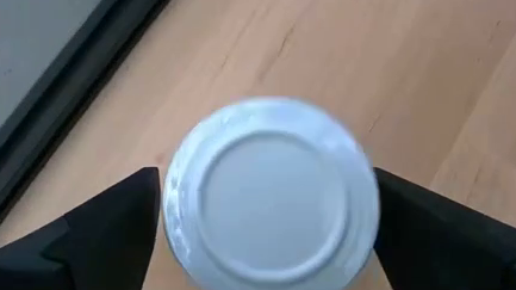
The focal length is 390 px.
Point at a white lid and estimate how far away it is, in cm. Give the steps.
Position in the image: (271, 202)
Edges: (193, 128), (348, 283)
Span in the image = sqrt((348 - 193)**2 + (283 - 128)**2) = 219 px
Actual span ~ 4.3 cm
Distance from the camera = focal length * actual span / span in the image = 390 * 4.3 / 219 = 7.7 cm
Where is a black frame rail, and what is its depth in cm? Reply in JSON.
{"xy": [78, 84], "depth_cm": 17.6}
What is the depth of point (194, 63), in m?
0.20
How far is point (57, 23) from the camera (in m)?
1.13
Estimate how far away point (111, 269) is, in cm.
7.3
